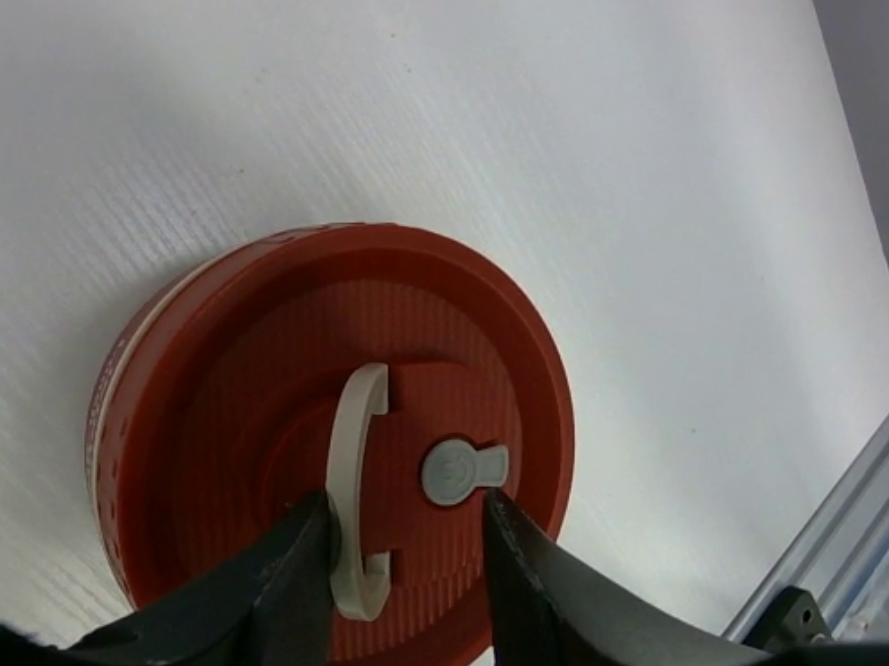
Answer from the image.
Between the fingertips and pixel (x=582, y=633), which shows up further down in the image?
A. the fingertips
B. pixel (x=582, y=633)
B
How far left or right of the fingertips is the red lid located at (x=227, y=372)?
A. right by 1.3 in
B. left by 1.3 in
B
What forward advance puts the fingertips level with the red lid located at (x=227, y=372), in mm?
10 mm
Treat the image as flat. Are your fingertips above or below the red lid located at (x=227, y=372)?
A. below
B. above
A
